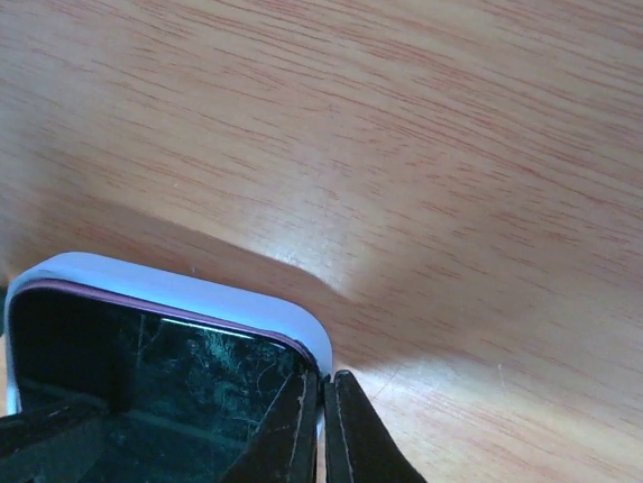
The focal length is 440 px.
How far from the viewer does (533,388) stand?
9.5cm

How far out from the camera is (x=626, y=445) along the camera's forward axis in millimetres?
95

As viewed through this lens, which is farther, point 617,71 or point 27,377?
point 27,377

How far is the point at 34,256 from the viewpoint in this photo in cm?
11.6

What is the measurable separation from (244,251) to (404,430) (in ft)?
0.192

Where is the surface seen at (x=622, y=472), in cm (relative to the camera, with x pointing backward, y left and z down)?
(-9.7, -6.6, 5.1)

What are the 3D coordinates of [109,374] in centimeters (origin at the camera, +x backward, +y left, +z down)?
(-10.3, 5.0, 3.1)

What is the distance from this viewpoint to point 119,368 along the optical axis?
102 millimetres

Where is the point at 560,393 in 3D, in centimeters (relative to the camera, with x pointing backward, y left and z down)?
(-9.4, -5.1, 3.2)

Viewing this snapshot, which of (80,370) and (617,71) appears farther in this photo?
(80,370)

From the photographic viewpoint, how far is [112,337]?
0.100 meters

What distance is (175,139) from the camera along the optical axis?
0.306 ft

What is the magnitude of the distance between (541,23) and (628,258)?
0.147 ft

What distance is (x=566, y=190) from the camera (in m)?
0.078

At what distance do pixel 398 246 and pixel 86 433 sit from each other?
7.7 centimetres

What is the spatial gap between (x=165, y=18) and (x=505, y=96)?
0.213 ft

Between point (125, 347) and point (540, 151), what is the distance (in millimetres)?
95

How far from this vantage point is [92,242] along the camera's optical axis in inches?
4.31

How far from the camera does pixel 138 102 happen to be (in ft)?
0.302

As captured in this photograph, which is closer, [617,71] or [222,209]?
[617,71]
